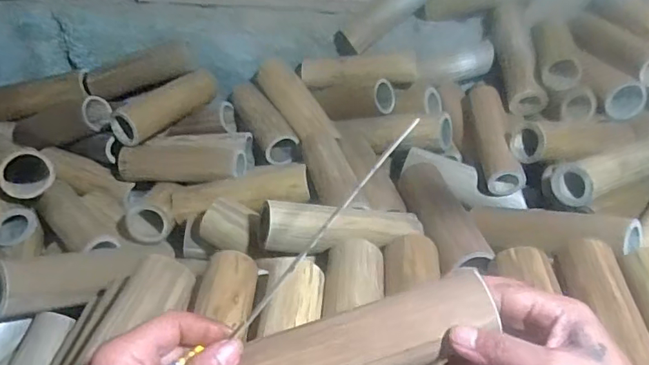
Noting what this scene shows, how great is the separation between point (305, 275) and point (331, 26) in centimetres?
48.9

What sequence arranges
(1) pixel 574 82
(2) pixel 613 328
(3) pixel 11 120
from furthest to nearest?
(3) pixel 11 120 → (1) pixel 574 82 → (2) pixel 613 328

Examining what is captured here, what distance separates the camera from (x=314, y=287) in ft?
1.510

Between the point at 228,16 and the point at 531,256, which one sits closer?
the point at 531,256

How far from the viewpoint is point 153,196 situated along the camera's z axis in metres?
0.669

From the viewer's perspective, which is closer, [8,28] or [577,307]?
[577,307]

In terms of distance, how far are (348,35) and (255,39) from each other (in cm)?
15.5

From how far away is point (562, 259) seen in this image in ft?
1.548

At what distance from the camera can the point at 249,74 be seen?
34.19 inches

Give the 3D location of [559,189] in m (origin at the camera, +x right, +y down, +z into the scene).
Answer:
(0.272, 0.008, 0.595)

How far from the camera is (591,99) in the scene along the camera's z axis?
70.6 centimetres

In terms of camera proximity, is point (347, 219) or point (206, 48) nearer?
point (347, 219)

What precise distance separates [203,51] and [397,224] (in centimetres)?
44.5

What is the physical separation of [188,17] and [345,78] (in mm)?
258

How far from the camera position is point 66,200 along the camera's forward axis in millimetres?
653

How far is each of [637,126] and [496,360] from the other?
0.565 metres

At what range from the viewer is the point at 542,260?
0.442 meters

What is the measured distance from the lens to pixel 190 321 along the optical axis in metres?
0.326

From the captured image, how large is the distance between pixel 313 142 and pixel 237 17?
0.268 metres

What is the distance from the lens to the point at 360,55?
0.807 meters

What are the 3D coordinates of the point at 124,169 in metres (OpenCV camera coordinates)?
(-0.279, -0.018, 0.718)

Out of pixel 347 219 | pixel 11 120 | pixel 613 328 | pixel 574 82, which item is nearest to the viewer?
pixel 613 328

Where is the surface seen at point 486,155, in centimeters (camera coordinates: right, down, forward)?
(21.5, -3.6, 68.1)
